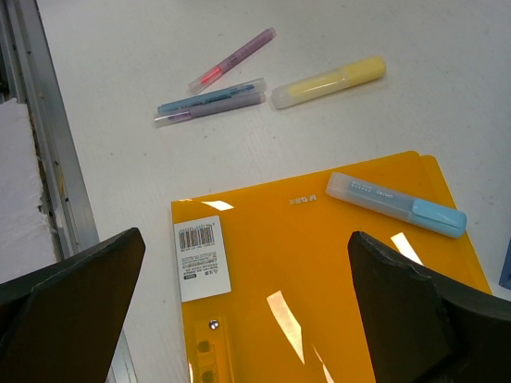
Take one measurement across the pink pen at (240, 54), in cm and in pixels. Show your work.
Real size ≈ 12.0 cm
Endpoints: (190, 90), (274, 31)
Apparent size = √((274 − 190)² + (90 − 31)²) = 103 px
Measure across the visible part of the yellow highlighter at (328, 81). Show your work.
Real size ≈ 12.0 cm
Endpoints: (272, 99), (385, 64)
Apparent size = √((385 − 272)² + (99 − 64)²) = 118 px
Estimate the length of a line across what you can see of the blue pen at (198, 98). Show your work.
Real size ≈ 12.0 cm
Endpoints: (158, 108), (265, 83)
Apparent size = √((265 − 158)² + (108 − 83)²) = 110 px
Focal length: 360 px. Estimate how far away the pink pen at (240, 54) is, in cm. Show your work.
Distance = focal length × real size / apparent size = 360 × 12.0 / 103 = 41.9 cm
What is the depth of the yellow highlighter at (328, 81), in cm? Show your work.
Distance = focal length × real size / apparent size = 360 × 12.0 / 118 = 36.6 cm
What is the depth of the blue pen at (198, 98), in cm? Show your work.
Distance = focal length × real size / apparent size = 360 × 12.0 / 110 = 39.3 cm
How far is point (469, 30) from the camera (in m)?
0.39
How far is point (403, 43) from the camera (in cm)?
39.4
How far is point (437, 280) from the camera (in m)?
0.09
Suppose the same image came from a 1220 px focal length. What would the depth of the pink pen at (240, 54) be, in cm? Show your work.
Distance = focal length × real size / apparent size = 1220 × 12.0 / 103 = 142.1 cm
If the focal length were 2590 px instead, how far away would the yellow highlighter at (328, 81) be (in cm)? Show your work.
Distance = focal length × real size / apparent size = 2590 × 12.0 / 118 = 263.4 cm
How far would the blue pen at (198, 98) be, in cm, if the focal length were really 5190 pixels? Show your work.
Distance = focal length × real size / apparent size = 5190 × 12.0 / 110 = 566.2 cm
